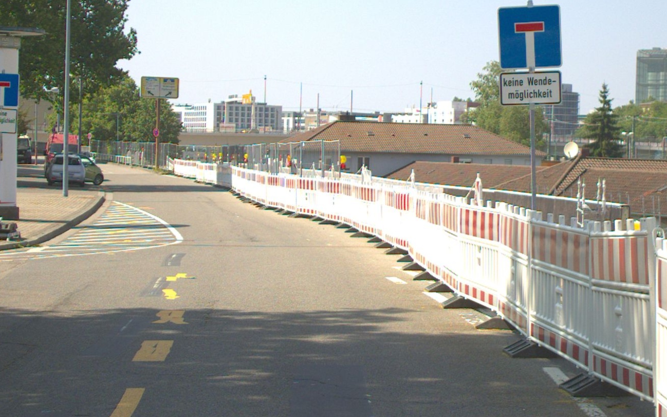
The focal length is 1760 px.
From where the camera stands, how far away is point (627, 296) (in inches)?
416

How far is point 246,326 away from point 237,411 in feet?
17.5

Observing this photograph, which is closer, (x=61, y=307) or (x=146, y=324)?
(x=146, y=324)

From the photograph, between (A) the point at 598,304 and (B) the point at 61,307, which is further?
(B) the point at 61,307

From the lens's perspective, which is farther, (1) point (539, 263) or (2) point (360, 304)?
(2) point (360, 304)

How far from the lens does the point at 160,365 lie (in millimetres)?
13184

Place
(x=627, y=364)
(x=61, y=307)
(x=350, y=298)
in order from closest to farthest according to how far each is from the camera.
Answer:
(x=627, y=364) → (x=61, y=307) → (x=350, y=298)

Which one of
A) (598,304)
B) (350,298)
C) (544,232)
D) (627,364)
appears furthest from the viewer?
(350,298)

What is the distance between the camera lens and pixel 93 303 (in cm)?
1874

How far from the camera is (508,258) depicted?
52.8 feet

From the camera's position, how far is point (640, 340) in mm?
10094

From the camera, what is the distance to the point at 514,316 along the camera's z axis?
1543cm

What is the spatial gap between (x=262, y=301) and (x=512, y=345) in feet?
15.9

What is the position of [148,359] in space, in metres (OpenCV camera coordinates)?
(-1.40, 1.13, 13.35)

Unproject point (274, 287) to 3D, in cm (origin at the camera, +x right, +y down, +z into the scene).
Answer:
(-70, 93, 2094)

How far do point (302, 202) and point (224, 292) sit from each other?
2795cm

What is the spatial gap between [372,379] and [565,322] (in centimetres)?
151

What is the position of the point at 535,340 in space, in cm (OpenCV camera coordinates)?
(169, 109, 1467)

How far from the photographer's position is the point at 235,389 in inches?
465

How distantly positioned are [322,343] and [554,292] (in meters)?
2.38

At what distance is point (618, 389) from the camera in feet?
35.9

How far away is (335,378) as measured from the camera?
12.2 m

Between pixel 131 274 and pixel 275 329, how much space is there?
7.81 metres
